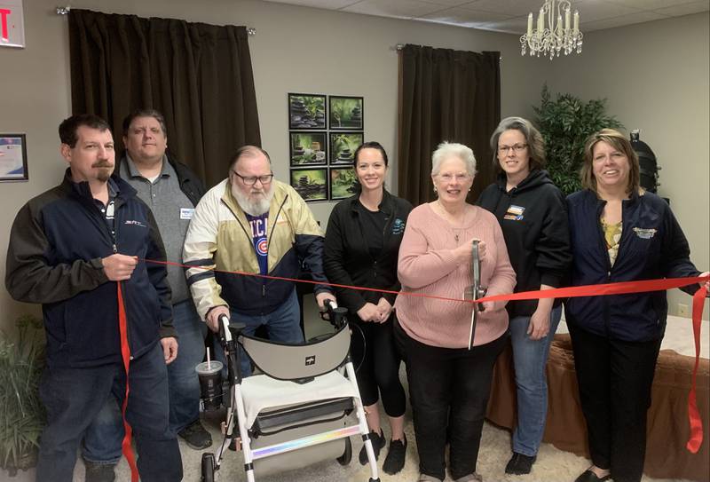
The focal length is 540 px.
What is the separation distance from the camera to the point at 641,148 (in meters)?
4.36

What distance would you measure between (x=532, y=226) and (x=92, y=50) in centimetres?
272

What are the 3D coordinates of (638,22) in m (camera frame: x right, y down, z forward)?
(2.50, -1.92, 4.77)

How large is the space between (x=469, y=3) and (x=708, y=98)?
2185 mm

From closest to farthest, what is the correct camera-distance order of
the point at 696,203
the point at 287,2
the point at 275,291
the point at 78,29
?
the point at 275,291 → the point at 78,29 → the point at 287,2 → the point at 696,203

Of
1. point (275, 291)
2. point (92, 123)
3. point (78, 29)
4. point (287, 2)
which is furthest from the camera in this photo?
point (287, 2)

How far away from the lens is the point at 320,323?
4176 millimetres

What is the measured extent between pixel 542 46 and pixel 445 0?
932 millimetres

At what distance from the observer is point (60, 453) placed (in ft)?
6.57

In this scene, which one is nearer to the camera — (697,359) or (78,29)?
(697,359)

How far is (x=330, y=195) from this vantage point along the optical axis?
4.40 meters

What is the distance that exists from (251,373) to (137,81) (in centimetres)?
197

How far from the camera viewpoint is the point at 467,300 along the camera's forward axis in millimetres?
2143

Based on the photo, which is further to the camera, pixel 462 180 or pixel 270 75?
pixel 270 75

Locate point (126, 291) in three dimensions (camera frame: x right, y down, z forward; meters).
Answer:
(-0.84, 0.19, 1.99)

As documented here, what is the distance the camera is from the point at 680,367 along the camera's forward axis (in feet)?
7.88

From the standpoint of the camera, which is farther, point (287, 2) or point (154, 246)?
point (287, 2)

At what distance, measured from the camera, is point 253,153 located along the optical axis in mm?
2436

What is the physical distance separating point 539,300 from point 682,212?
3234 millimetres

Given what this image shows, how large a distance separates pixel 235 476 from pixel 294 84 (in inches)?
109

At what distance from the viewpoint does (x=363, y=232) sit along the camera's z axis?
8.12 feet

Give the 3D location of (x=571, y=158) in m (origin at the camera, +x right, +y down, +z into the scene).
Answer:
(1.95, -0.74, 4.86)

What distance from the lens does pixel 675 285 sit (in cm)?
200
